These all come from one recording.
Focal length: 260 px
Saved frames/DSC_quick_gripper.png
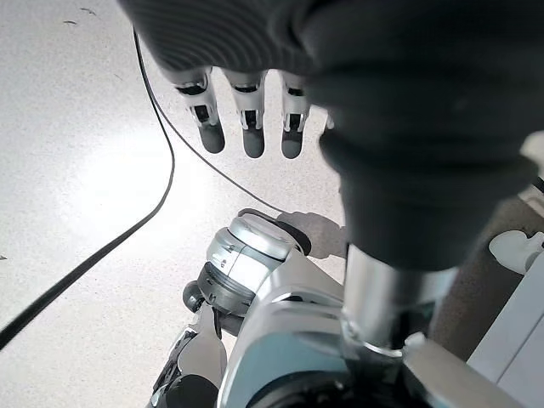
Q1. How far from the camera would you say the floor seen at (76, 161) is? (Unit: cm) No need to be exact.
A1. 61 centimeters.

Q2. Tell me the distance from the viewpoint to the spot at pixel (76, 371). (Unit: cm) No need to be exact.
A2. 65 centimeters.

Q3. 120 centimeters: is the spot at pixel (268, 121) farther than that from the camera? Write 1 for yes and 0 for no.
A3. 0

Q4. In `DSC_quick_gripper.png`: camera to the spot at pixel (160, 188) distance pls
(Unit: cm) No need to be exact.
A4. 63 centimeters.

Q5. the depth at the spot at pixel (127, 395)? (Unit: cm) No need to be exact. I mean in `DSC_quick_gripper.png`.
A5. 65 centimeters.

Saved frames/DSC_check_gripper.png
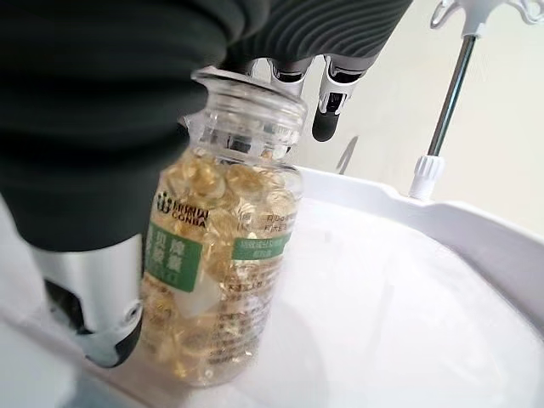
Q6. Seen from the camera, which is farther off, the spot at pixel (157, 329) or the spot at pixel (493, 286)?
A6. The spot at pixel (493, 286).

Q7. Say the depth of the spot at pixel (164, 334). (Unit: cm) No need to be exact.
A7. 8 centimeters.

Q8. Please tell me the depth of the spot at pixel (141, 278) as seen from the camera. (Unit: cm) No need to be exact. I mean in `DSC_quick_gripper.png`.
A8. 64 centimeters.

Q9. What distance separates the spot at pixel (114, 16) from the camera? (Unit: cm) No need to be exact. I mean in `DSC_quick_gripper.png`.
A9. 59 centimeters.

